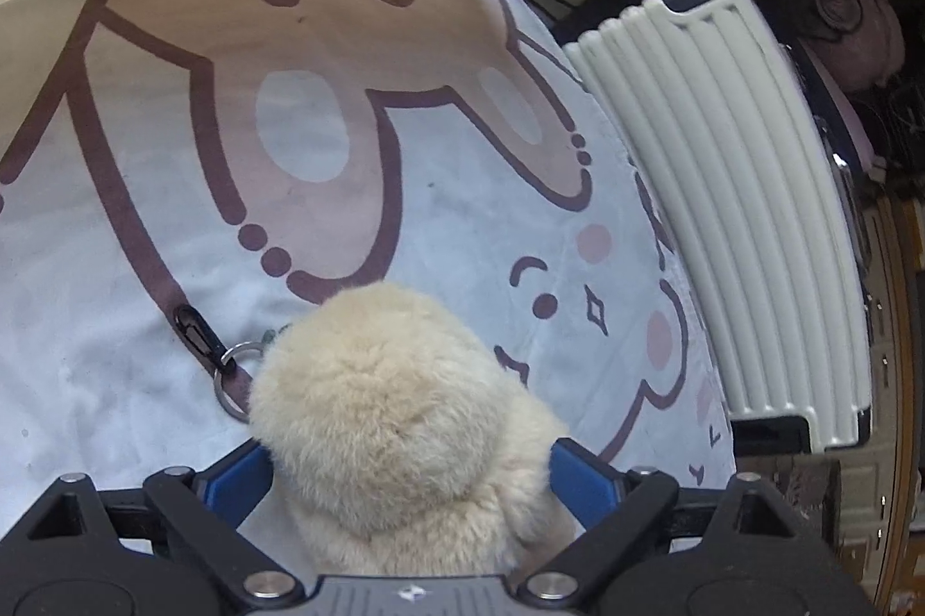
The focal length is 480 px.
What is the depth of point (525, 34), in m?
0.331
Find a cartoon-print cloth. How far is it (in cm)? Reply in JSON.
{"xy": [90, 379], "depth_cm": 13.8}
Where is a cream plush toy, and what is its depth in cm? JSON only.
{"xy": [405, 431], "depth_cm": 12.3}
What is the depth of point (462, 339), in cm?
14.4
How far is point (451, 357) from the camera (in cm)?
13.4
